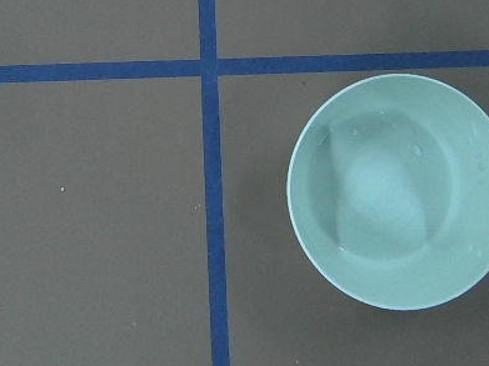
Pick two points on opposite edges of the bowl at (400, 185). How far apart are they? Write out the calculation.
Actual size ≈ 12.3 cm
Opposite edges: (401, 74), (401, 309)
Size in the image = 309 − 74 = 235 px
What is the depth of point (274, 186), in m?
0.34
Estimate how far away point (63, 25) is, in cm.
33.9
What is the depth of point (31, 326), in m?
0.33
